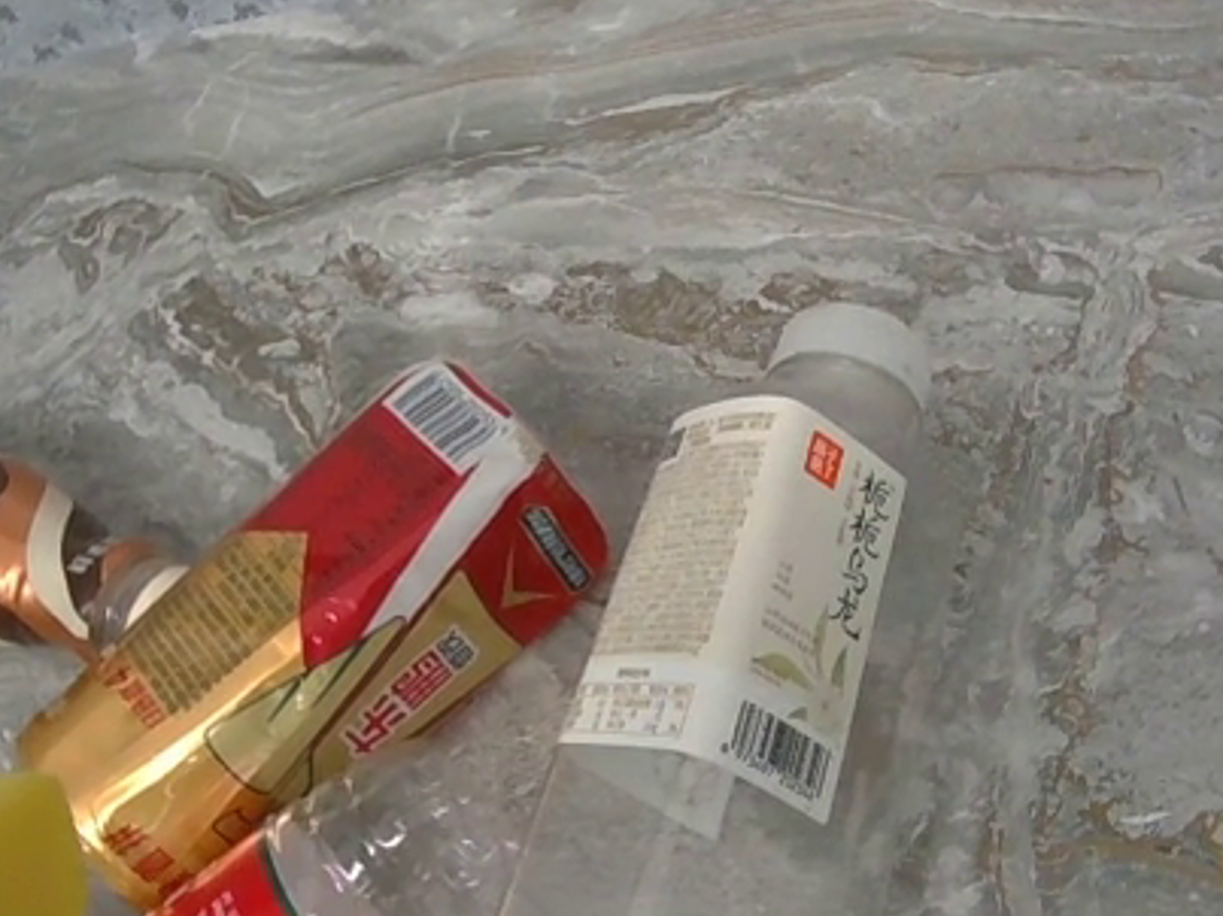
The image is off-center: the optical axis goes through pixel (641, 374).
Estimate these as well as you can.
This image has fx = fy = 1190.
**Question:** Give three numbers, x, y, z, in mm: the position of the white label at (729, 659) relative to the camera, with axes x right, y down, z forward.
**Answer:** (17, 55, 227)

